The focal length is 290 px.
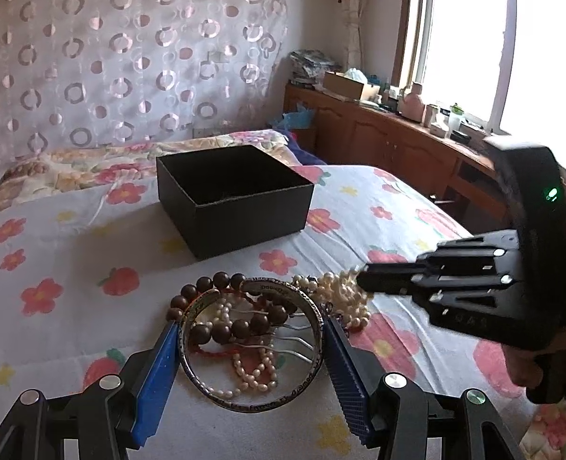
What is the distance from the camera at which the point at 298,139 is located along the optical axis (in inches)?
75.98

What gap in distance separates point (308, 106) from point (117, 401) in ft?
7.19

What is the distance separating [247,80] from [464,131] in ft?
5.04

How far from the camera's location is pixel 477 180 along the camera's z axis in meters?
1.15

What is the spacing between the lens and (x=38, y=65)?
1113 mm

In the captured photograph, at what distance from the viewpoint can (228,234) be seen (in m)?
0.26

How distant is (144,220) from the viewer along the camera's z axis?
0.960ft

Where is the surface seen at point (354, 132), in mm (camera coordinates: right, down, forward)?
(455, -612, 1711)

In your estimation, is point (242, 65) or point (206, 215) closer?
point (206, 215)

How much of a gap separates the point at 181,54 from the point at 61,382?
207.0 centimetres

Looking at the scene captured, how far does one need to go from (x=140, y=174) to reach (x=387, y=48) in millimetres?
1872

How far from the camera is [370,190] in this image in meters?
0.45

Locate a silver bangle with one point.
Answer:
(206, 386)

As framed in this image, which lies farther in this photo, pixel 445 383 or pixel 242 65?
pixel 242 65

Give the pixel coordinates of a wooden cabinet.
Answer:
(400, 144)

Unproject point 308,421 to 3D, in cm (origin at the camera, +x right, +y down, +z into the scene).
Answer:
(1.9, 11.5, 14.8)

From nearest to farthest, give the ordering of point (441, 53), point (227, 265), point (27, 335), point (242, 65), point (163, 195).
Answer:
point (27, 335) < point (227, 265) < point (163, 195) < point (441, 53) < point (242, 65)

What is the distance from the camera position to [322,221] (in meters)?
0.34

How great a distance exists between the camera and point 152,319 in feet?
0.63
